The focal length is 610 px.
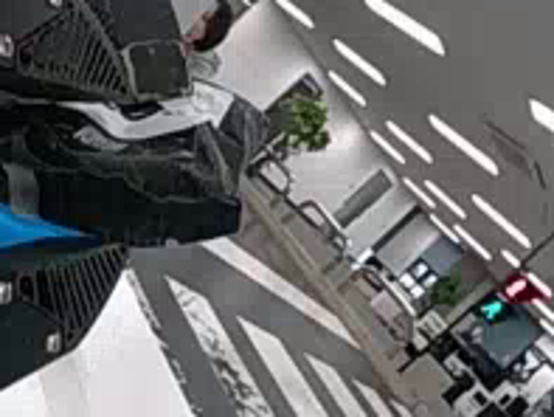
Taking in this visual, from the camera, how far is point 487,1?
4.015 meters

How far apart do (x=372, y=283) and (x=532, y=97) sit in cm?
374.5

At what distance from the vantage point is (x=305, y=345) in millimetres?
5021

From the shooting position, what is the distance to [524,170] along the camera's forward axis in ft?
19.300

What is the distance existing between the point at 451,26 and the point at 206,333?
3.130 m

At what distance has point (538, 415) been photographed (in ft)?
28.969

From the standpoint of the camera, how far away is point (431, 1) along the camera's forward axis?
4.731 m

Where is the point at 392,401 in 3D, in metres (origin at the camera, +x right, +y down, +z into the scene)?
(1.165, 1.918, 6.165)

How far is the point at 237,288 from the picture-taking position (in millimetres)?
4662

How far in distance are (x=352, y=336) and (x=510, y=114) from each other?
3298 millimetres

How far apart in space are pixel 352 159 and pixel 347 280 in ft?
5.218

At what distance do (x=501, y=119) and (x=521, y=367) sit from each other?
4.842 metres

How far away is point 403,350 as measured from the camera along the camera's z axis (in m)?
7.376

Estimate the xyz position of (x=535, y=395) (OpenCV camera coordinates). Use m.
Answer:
(3.823, 2.755, 8.902)

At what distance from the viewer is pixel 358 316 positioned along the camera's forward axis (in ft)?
24.273

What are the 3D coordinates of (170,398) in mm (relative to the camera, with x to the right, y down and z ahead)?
(-107, 192, 646)

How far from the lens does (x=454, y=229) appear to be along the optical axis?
8056 millimetres

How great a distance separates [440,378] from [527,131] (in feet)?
10.948
